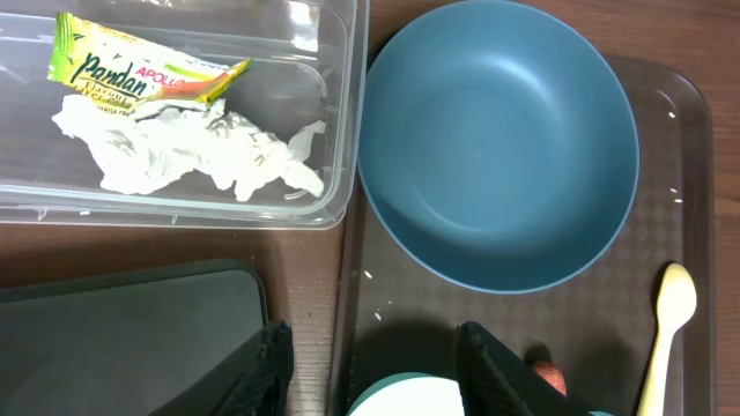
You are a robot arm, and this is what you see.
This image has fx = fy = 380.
Prompt: teleop check: sideways distance from claw to the pale-yellow spoon, in metres?
Response: right by 0.249m

Prompt: Compute the depth of the pale-yellow spoon in camera coordinates. (in metres)
Response: approx. 0.303m

